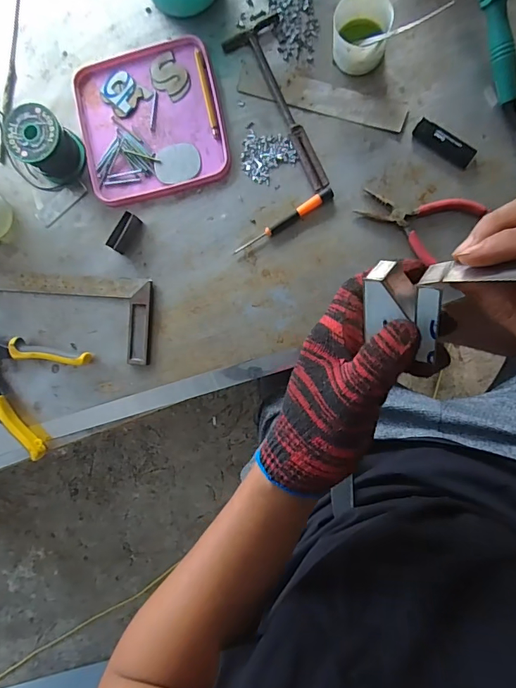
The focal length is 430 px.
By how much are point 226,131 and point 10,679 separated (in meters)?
1.765

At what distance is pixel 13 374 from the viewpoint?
0.605 m

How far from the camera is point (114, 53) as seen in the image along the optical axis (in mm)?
587

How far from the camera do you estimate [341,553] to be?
0.346 m

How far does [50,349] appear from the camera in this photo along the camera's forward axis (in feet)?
1.906

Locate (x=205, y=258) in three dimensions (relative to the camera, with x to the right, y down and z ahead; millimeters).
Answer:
(-69, -111, 561)

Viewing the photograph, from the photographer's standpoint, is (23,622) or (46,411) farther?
(23,622)

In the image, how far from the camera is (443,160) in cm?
53.2

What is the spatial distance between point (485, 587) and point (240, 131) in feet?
1.814

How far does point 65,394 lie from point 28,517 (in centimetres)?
106.4

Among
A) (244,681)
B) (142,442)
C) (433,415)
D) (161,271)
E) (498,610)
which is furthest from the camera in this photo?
(142,442)

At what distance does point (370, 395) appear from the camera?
0.248 meters

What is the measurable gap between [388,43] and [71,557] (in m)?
1.562

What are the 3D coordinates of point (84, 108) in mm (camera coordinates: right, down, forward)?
(-233, -315, 583)

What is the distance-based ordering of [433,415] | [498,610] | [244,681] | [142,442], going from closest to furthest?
1. [244,681]
2. [498,610]
3. [433,415]
4. [142,442]

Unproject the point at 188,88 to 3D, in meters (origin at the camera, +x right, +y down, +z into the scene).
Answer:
(-0.090, -0.333, 0.566)

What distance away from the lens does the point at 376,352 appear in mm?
243

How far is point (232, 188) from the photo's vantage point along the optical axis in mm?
560

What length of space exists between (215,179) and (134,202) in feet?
0.373

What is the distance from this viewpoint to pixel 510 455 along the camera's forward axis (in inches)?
18.74

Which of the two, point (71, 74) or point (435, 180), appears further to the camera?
point (71, 74)

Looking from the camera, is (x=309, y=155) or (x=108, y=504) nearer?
(x=309, y=155)

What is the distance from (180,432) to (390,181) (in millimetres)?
1035
